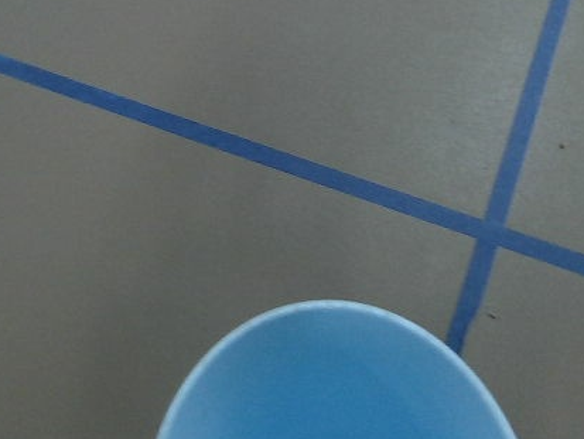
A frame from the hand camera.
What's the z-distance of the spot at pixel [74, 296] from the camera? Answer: 29.3 cm
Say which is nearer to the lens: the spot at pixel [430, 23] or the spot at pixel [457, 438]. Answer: the spot at pixel [457, 438]
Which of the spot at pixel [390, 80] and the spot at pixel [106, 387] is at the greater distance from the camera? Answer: the spot at pixel [390, 80]
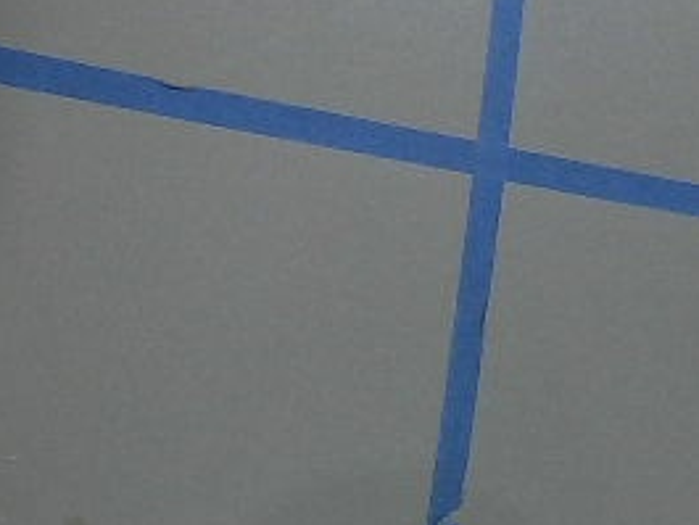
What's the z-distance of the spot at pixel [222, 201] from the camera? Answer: 33.9 cm
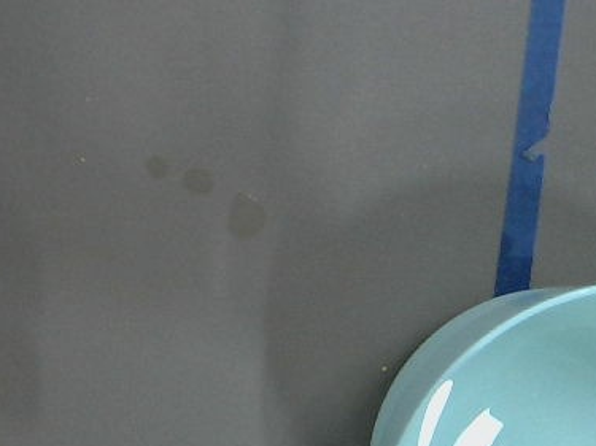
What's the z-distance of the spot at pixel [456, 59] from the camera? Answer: 18.9 cm
